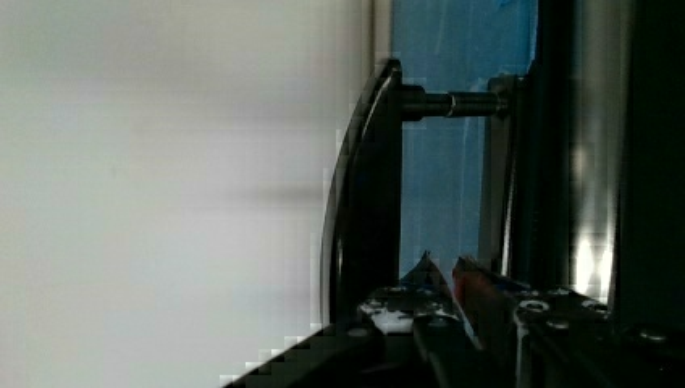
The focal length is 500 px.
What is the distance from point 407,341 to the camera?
0.348 ft

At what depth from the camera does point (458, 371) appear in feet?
0.276

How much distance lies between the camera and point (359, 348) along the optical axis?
0.335 feet

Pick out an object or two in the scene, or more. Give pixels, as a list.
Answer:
- glass [441,177]
- handle [362,201]
